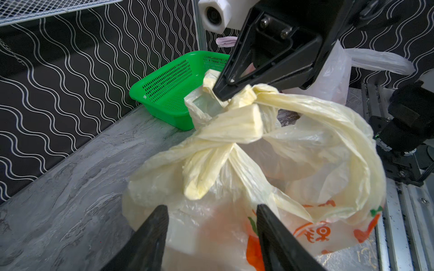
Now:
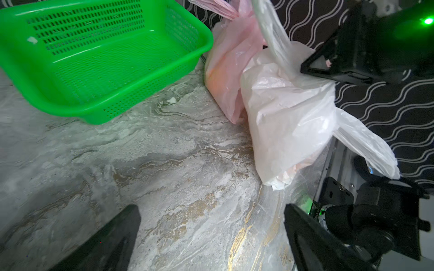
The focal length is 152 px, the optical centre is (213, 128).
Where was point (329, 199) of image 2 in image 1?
[380, 129]
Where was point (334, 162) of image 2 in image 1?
[372, 107]
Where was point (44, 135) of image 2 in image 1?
[164, 142]
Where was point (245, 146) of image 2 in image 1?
[290, 116]
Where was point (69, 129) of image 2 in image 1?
[175, 136]
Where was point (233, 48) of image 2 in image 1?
hidden
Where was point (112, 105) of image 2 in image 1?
hidden
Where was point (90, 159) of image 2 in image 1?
hidden
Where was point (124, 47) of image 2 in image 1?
[185, 89]
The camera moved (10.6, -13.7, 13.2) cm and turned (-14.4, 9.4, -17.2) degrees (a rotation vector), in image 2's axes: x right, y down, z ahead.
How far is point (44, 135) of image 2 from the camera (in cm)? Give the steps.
Same point in image 1: (164, 142)
Lens distortion: small
Corrected for the turn = (164, 142) rotated by (14.4, -9.4, 17.2) degrees = (137, 83)
Parallax in x = 137 - 44 = 93 px
Pixels from centre = 137 - 213 = -76 px
Depth = (focal length * move right - pixels from centre * move ahead) / parallax = (152 * 10.6 - (-76) * 13.2) / 93 = (1611.2 - (-1003.2)) / 93 = 2614.4 / 93 = 28.1 cm
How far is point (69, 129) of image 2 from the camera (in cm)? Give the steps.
Same point in image 1: (175, 136)
Lens distortion: small
Corrected for the turn = (175, 136) rotated by (14.4, -9.4, 17.2) degrees = (151, 80)
Parallax in x = 151 - 69 = 82 px
Pixels from centre = 151 - 213 = -62 px
Depth = (focal length * move right - pixels from centre * move ahead) / parallax = (152 * 10.6 - (-62) * 13.2) / 82 = (1611.2 - (-818.4)) / 82 = 2429.6 / 82 = 29.6 cm
